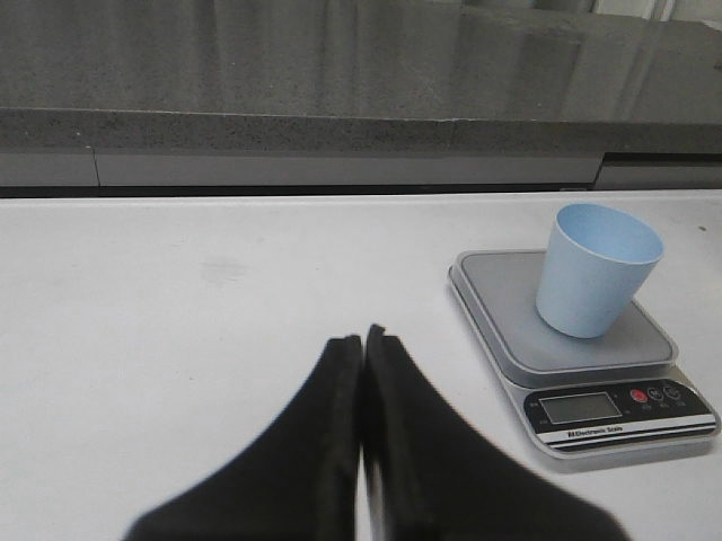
1. Estimate the true distance between point column 624, row 219 and point column 179, row 333.
0.355 m.
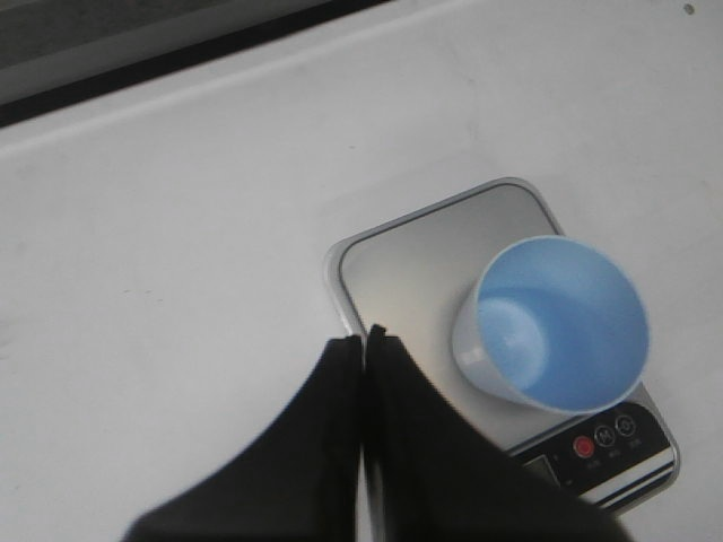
2. Estimate the true distance between point column 476, row 160 and point column 408, row 274.
0.112 m.
